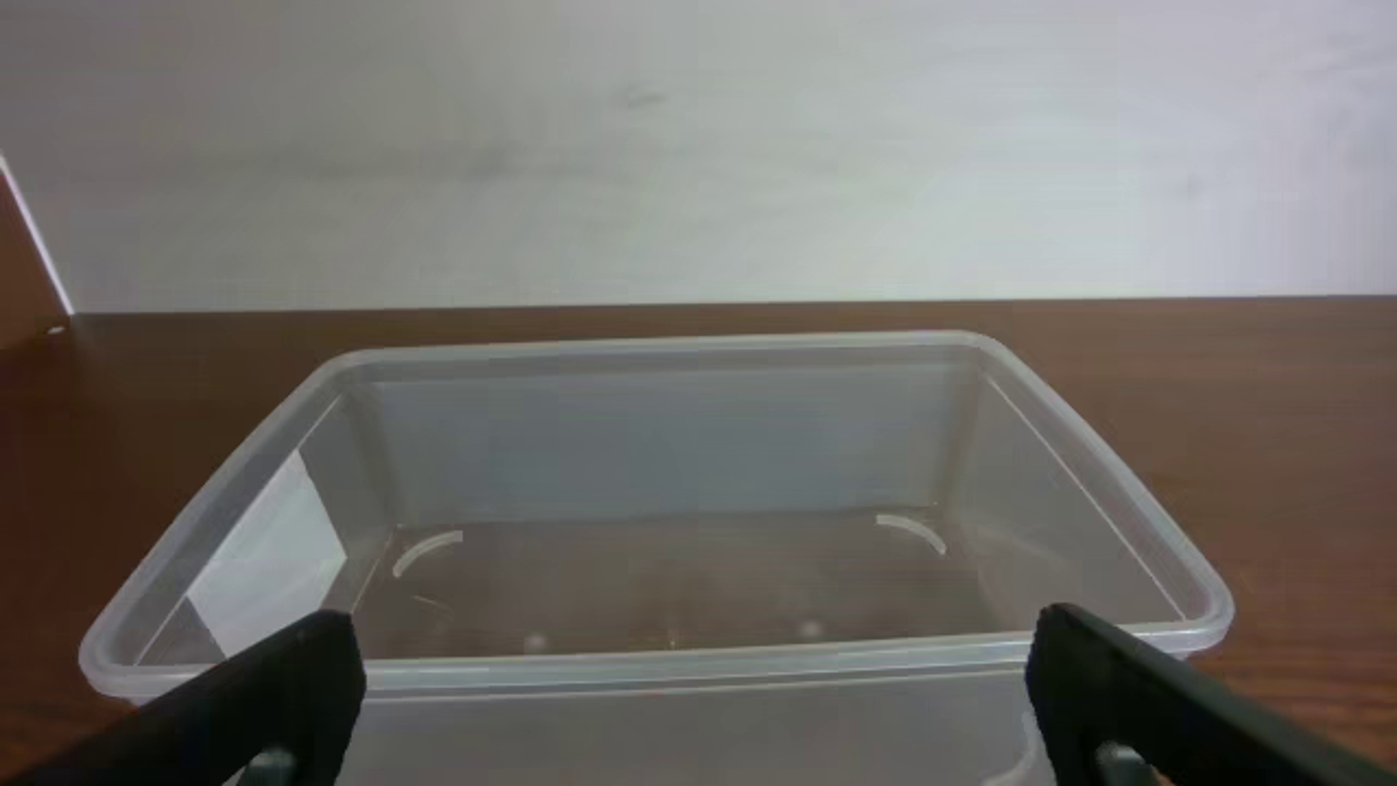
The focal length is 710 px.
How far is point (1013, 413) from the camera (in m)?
0.307
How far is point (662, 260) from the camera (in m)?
0.610
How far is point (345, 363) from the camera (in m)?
0.321
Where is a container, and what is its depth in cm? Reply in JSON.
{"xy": [695, 555], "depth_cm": 35.1}
